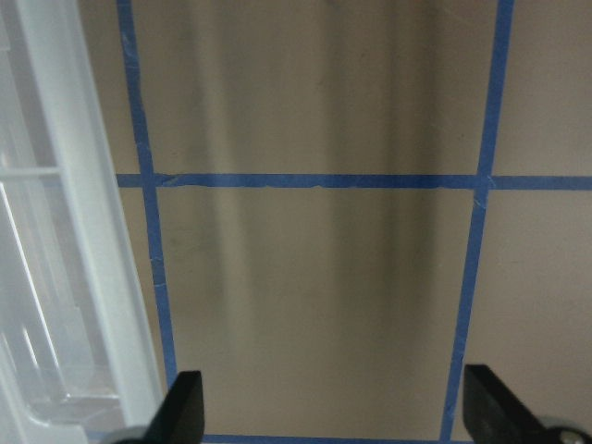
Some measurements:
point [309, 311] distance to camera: 338 mm.
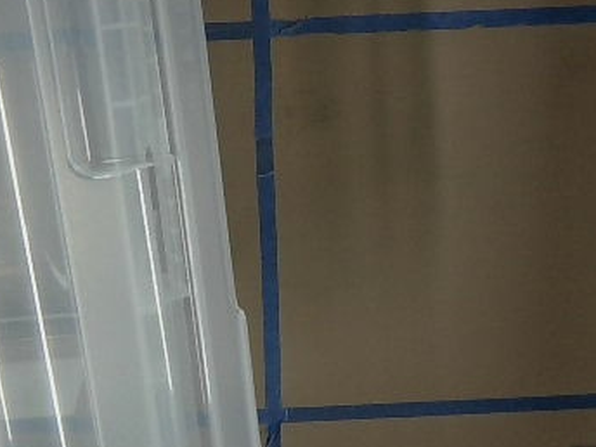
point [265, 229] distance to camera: 477 mm.
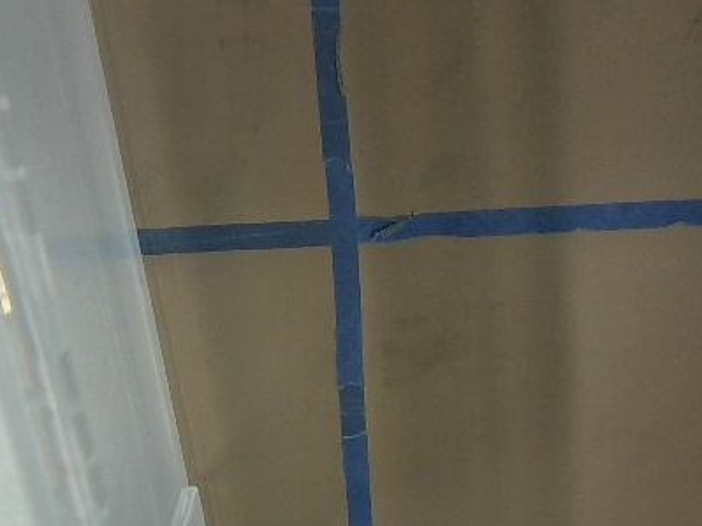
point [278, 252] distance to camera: 304 mm.
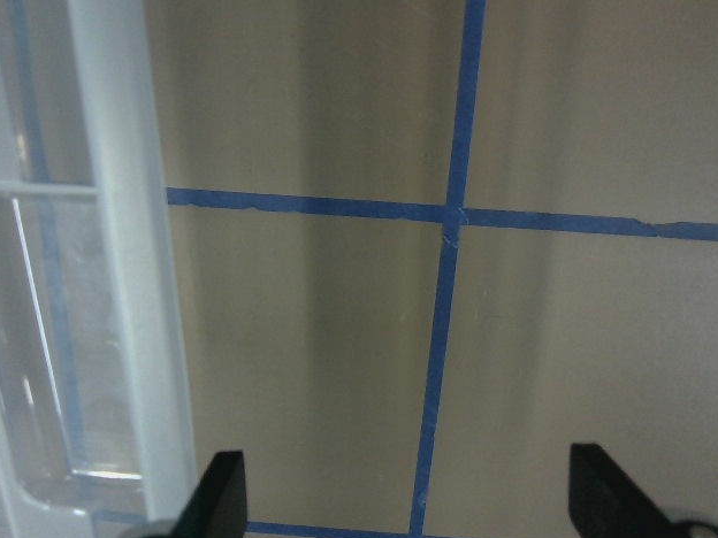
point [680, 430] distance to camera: 339 mm.
